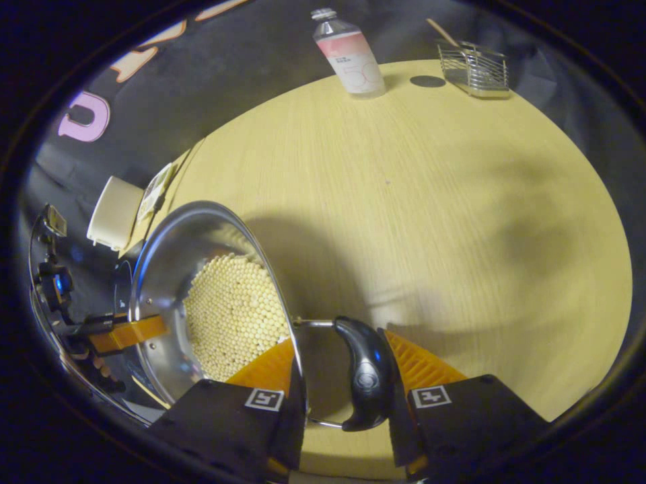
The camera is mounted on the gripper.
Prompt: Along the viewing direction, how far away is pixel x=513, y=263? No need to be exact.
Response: It's 12 centimeters away.

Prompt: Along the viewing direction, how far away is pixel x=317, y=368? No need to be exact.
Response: It's 15 centimeters away.

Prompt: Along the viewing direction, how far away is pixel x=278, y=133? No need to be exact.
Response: It's 29 centimeters away.

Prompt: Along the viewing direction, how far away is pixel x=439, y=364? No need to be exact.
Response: It's 8 centimeters away.

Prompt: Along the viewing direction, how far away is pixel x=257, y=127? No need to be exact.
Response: It's 34 centimeters away.

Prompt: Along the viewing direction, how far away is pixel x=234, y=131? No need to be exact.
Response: It's 37 centimeters away.

